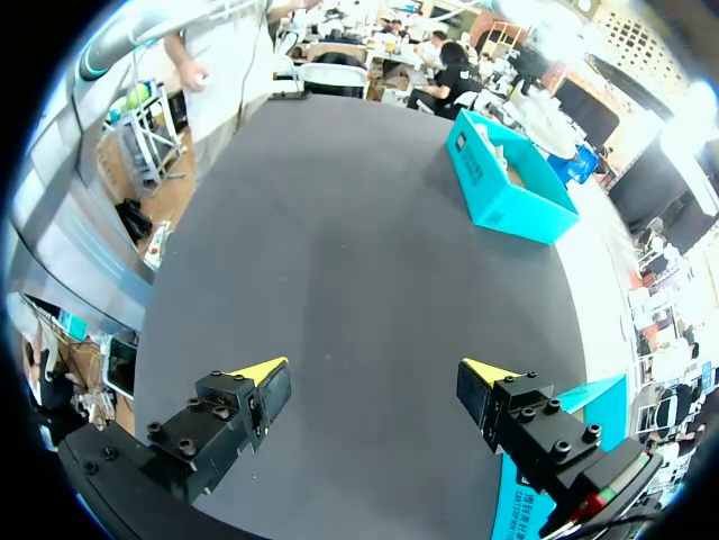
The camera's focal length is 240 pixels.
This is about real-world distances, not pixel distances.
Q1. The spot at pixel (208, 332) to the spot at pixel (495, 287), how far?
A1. Best guess: 52.7 cm.

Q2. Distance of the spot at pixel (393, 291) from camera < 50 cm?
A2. Yep

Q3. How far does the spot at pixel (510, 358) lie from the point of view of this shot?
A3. Around 37.4 cm.

